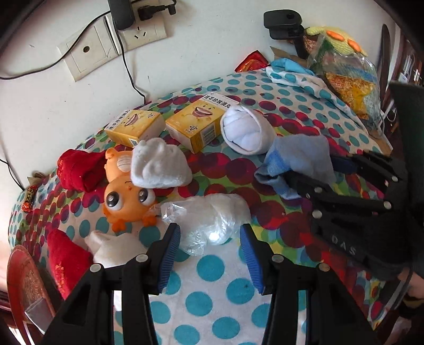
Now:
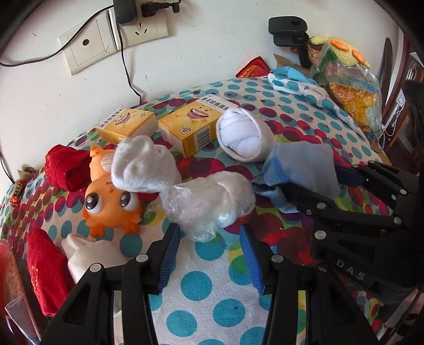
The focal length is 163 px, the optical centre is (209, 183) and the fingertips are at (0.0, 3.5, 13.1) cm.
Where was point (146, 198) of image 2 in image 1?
[161, 193]
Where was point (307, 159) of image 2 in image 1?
[304, 151]
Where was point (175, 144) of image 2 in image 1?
[183, 141]
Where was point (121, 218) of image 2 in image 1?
[140, 213]
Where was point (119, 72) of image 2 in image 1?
[121, 75]
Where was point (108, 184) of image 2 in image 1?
[127, 182]
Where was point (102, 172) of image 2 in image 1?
[119, 172]
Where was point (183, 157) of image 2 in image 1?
[191, 153]
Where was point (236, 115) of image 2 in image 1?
[238, 112]
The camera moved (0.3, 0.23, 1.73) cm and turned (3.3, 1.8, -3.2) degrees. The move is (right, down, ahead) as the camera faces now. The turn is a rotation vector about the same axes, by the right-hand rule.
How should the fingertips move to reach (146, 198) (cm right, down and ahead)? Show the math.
Match in image 1: (161, 193)
Lens distortion: small
Corrected for the turn = (161, 193) rotated by (-3.3, -1.8, 3.2) degrees = (154, 200)
Shift in x = 154 - 146 = 8 px, too small to triangulate
Estimated depth: about 15.3 cm
Right of the camera: about -6.3 cm
Down from the camera: about 1.5 cm
Offset = (right, down, depth) - fingertips = (-6.3, 1.5, 15.3) - (0.0, 3.5, 13.1) = (-6.3, -2.0, 2.2) cm
Between the fingers? no
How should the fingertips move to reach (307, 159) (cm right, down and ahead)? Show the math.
Match in image 1: (304, 151)
Lens distortion: too large to triangulate
Estimated depth: about 11.5 cm
Right of the camera: about 8.0 cm
Down from the camera: about -2.0 cm
Offset = (right, down, depth) - fingertips = (8.0, -2.0, 11.5) - (0.0, 3.5, 13.1) = (8.0, -5.5, -1.6) cm
Between the fingers? no
